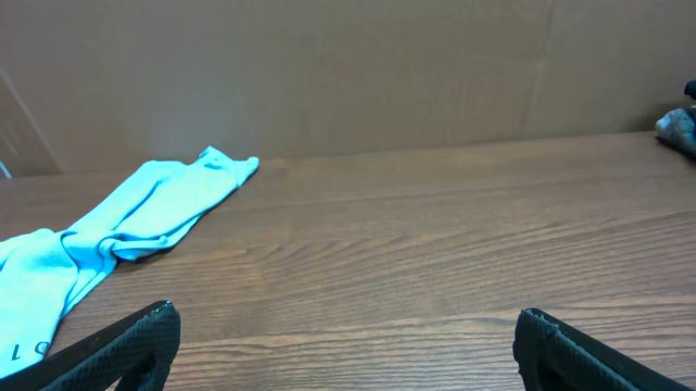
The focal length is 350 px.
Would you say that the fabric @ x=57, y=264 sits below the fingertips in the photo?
No.

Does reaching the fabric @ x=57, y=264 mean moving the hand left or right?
Left.

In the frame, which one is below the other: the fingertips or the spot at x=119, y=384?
The spot at x=119, y=384.

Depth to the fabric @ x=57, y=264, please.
353 mm.

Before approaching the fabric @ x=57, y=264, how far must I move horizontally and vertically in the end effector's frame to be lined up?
Left by 295 mm, down by 145 mm.

